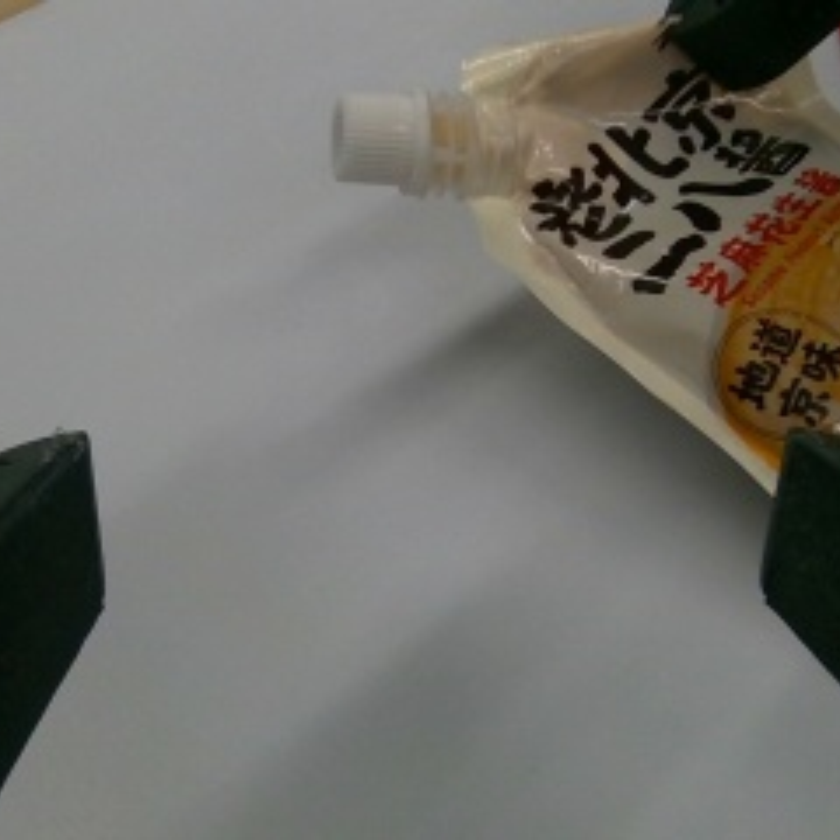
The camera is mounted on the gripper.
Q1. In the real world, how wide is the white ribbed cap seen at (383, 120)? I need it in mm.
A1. Probably around 18 mm.

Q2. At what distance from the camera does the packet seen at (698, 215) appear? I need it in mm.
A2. Maybe 154 mm.

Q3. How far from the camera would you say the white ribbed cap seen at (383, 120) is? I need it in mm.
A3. 146 mm.

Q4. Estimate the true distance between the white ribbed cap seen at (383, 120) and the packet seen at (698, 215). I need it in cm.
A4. 6.7 cm or so.

